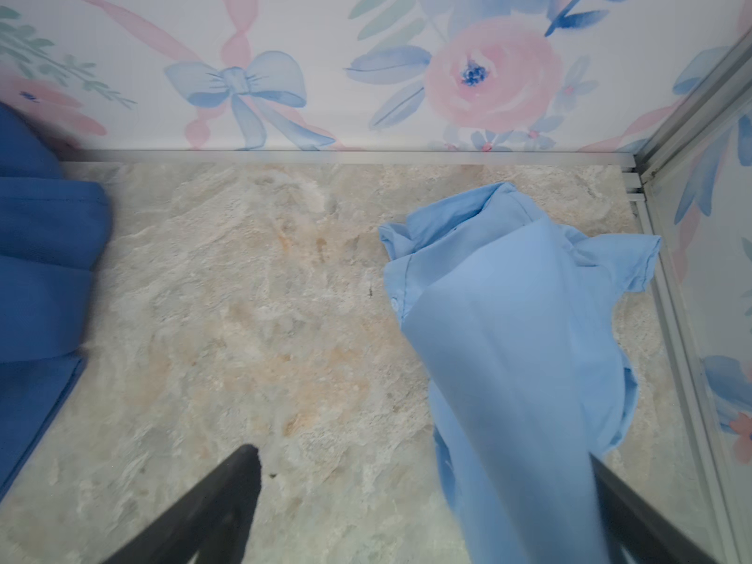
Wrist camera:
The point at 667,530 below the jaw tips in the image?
yes
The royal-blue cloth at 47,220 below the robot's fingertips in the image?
no
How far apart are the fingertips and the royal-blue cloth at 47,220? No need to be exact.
44 cm
